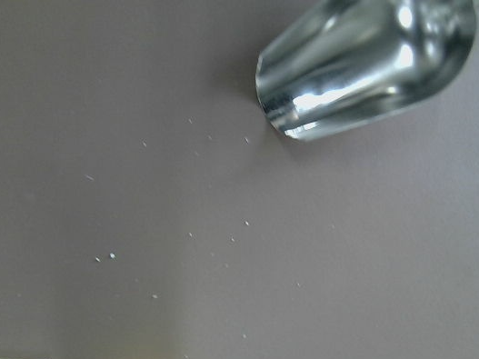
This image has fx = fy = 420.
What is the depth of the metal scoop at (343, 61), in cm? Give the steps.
True size: about 15.4 cm
Endpoints: (257, 88), (475, 22)
Size in the image = sqrt((475 - 257)^2 + (88 - 22)^2) = 228 px
Depth = focal length * true size / size in the image = 420 * 15.4 / 228 = 28.4 cm
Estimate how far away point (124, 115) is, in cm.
31.2
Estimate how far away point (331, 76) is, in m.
0.294
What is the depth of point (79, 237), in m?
0.316
